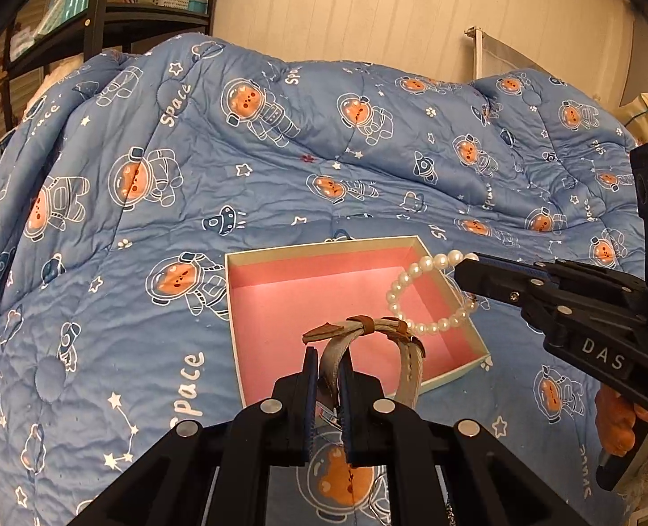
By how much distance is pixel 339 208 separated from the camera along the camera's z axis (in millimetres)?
402

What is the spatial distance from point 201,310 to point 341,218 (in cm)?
20.6

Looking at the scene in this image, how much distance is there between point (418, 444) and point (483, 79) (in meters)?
0.888

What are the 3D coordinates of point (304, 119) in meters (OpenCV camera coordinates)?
(-0.032, -0.228, 0.393)

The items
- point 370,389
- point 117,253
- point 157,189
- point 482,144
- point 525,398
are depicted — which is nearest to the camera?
point 370,389

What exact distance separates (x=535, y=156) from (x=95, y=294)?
903mm

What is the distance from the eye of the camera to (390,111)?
0.430m

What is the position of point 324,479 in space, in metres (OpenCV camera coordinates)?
(0.000, 0.155, 0.151)

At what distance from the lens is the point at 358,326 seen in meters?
0.116

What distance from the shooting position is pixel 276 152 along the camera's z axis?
41.0cm

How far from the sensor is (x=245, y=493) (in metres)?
0.043

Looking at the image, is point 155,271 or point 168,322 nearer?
point 168,322

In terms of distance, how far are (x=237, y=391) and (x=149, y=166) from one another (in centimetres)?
29.5

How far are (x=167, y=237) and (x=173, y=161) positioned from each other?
0.106 metres

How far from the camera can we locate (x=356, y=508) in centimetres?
13.6

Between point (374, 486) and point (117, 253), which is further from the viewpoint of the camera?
point (117, 253)

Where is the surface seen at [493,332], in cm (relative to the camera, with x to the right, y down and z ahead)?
(19.6, 7.7, 26.6)

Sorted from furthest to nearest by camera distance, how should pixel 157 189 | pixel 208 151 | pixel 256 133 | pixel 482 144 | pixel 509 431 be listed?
pixel 482 144, pixel 256 133, pixel 208 151, pixel 157 189, pixel 509 431

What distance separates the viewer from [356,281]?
290 millimetres

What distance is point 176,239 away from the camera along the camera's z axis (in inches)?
11.96

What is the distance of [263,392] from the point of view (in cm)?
19.7

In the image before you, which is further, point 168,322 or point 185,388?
point 168,322

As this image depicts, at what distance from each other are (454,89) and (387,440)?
0.770 m
